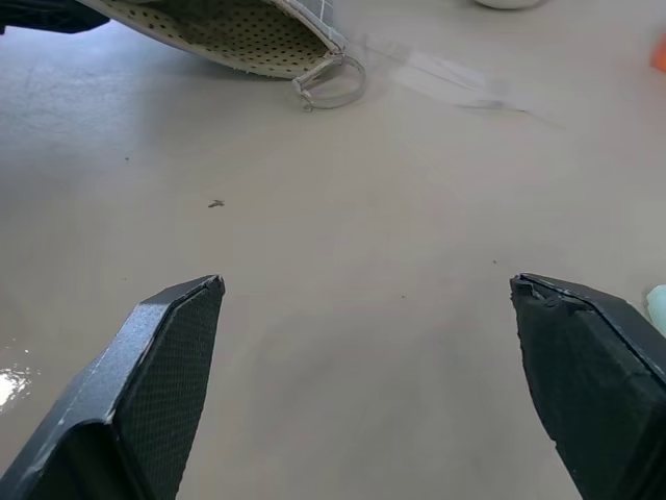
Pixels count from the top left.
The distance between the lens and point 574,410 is 2.8 in.
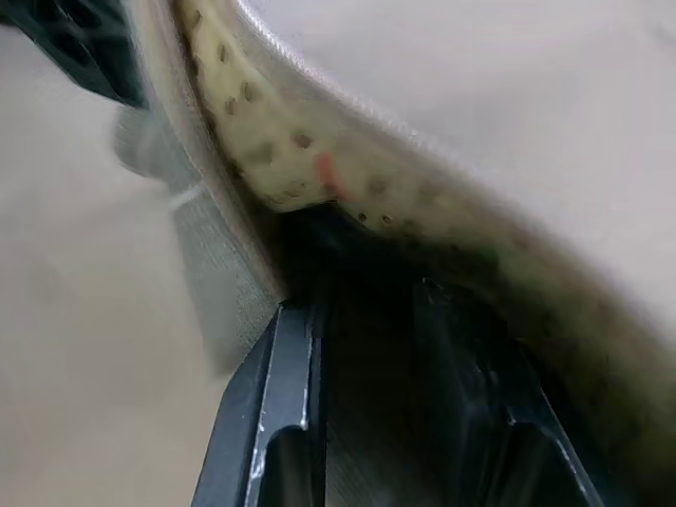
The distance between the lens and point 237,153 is 3.1 in.
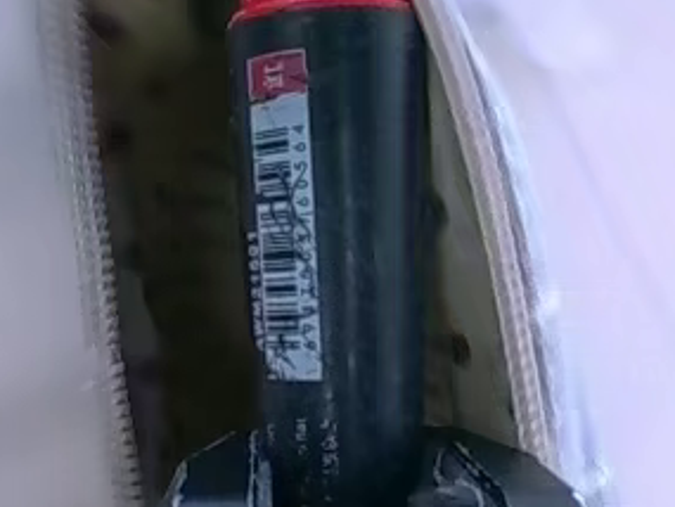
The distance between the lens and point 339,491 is 3.5 in.
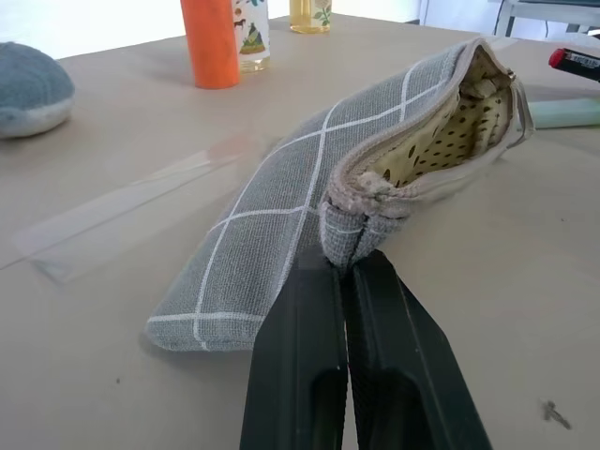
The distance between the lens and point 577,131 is 11.2 in.
